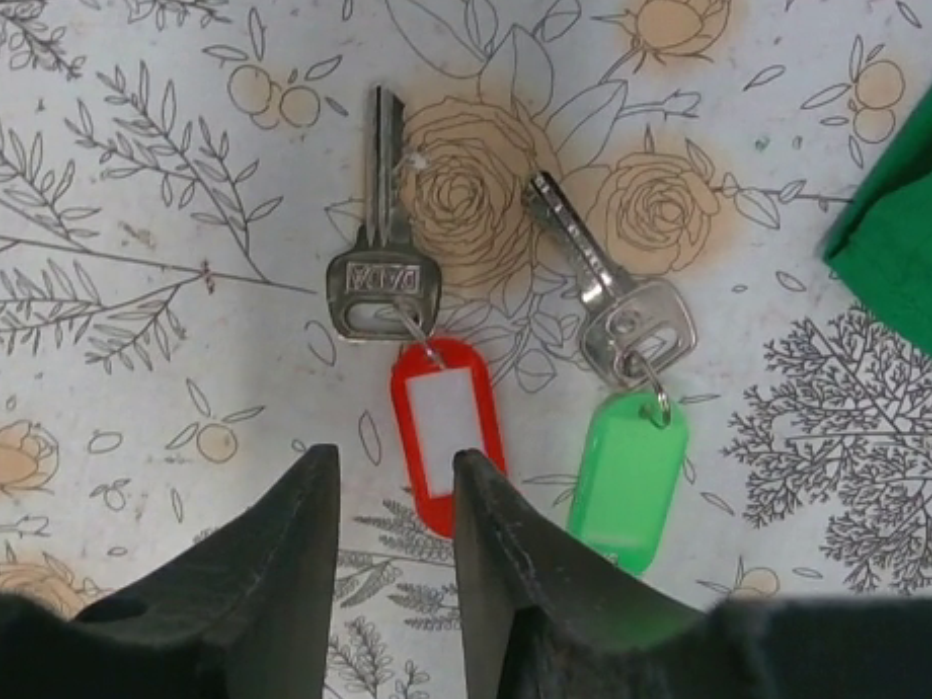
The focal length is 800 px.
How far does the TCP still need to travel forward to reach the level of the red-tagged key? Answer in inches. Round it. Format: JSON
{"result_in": 1}
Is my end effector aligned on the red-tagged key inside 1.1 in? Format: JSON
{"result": true}
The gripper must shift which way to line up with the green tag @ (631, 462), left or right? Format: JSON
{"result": "right"}
